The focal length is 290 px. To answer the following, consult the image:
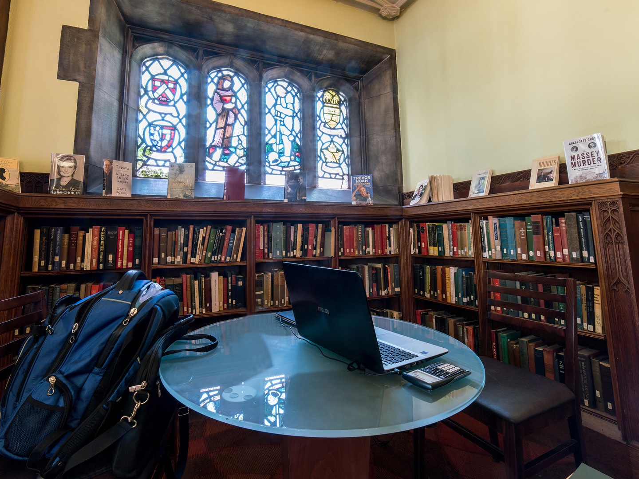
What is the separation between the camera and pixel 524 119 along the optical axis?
223 centimetres

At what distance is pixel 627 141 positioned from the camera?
179cm

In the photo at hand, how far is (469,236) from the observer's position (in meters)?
2.28

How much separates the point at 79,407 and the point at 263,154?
2575 mm

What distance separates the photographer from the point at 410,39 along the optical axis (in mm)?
3163

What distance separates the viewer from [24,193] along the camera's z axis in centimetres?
159

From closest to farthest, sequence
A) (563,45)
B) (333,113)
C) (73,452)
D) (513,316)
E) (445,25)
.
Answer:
(73,452) < (513,316) < (563,45) < (445,25) < (333,113)

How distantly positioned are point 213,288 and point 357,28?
10.1 ft

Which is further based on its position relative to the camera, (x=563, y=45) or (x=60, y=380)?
(x=563, y=45)

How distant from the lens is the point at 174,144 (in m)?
2.61

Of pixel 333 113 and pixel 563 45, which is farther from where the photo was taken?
pixel 333 113

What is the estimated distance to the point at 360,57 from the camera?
3230 mm

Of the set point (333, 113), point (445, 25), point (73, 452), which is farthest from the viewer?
point (333, 113)

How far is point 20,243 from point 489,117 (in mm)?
3429

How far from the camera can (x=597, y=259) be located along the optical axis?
1652mm

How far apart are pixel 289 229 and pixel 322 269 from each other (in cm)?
157

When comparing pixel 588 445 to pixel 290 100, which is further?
pixel 290 100

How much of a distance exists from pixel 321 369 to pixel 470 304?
5.81 ft

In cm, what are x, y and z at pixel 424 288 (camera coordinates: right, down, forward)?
(89, 43, 261)

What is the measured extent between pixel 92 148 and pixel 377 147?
8.82 feet

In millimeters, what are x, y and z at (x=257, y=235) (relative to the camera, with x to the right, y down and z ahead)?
(-513, -30, 2246)

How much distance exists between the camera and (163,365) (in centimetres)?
91

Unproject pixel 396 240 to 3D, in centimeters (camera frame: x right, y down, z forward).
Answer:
(69, 1, 277)
